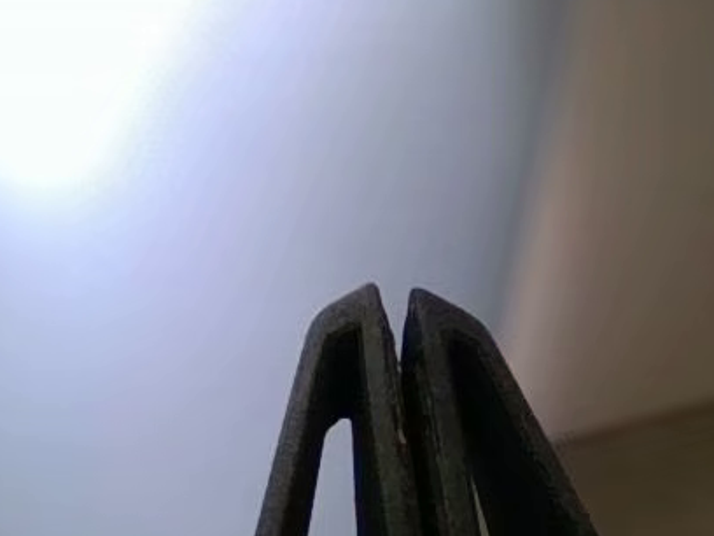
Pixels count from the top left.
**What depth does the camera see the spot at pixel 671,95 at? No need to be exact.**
about 101 cm

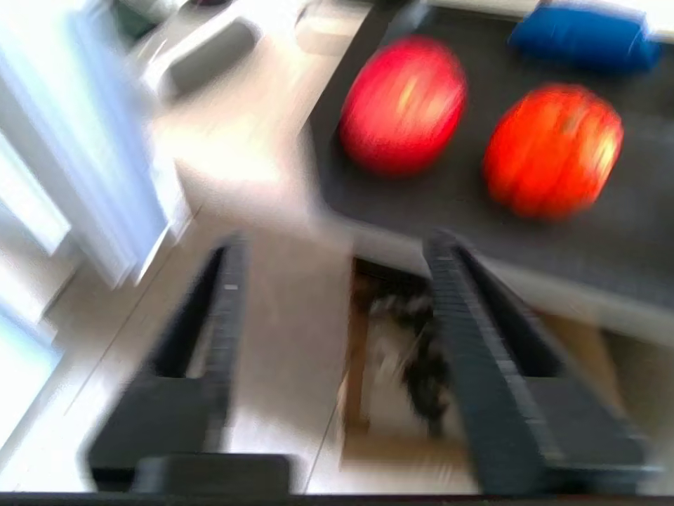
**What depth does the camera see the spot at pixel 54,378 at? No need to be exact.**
about 112 cm

